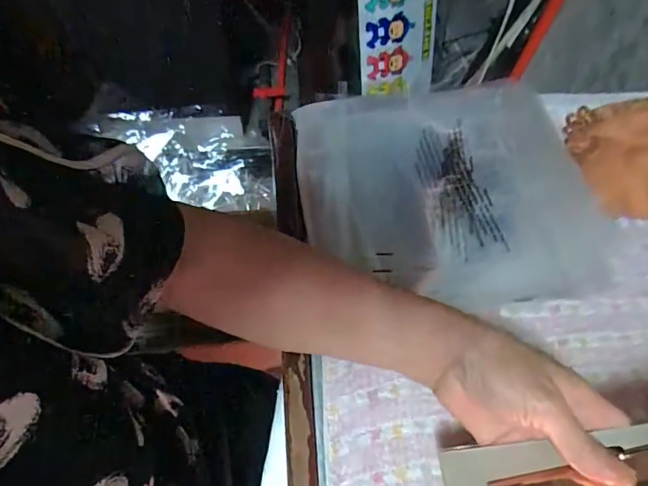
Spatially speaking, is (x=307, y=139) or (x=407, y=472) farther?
(x=307, y=139)

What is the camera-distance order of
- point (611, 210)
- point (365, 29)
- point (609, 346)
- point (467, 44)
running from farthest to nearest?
1. point (467, 44)
2. point (365, 29)
3. point (611, 210)
4. point (609, 346)

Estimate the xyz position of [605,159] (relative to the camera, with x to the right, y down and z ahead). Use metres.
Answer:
(0.304, -0.090, 0.472)

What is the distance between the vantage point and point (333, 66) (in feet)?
4.396

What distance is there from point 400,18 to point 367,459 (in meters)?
0.988

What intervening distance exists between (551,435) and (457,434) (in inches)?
3.14

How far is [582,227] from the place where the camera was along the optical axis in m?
0.416

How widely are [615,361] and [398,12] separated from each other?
2.976ft

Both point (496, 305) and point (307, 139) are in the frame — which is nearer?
point (496, 305)

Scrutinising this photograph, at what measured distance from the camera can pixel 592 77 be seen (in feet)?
2.067

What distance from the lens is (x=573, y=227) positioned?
413 mm

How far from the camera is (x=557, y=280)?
39.2 centimetres

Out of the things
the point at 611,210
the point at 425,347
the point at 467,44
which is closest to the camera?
the point at 425,347

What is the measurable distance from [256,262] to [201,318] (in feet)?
0.198

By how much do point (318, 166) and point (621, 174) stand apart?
324 mm

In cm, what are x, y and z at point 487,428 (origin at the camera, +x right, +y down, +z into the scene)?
(10.8, 12.2, 28.9)

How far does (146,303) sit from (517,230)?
32.3 centimetres

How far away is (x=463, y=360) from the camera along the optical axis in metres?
0.286

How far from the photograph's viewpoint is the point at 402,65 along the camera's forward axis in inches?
42.67

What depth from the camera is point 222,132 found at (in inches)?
44.52

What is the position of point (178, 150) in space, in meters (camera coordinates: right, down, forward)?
(-0.371, -0.236, 1.110)

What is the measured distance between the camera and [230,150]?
1.154 meters

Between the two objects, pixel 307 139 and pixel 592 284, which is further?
pixel 307 139
